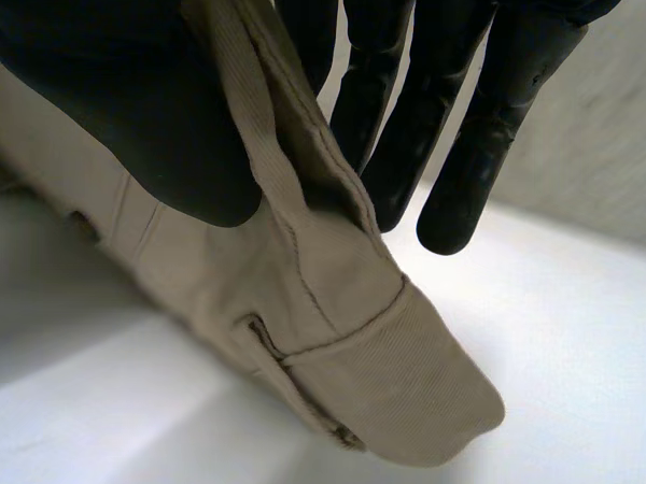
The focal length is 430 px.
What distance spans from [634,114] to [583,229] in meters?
0.14

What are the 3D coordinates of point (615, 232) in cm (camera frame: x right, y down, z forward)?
(35.3, -1.1, 51.5)

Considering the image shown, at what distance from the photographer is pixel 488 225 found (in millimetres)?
512

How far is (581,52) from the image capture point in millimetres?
492

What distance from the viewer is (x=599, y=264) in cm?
45.3

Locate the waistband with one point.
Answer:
[329, 311]

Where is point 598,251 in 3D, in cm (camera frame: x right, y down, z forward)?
(31.4, 1.0, 48.6)

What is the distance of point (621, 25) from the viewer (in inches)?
18.43

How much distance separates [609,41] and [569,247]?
0.774ft

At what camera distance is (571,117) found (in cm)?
51.2

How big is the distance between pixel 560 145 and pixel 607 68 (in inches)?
3.71

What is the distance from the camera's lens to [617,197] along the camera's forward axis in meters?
0.51

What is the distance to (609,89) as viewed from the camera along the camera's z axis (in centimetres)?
48.6

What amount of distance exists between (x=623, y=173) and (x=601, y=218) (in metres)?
0.06

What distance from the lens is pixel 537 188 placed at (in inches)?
21.65
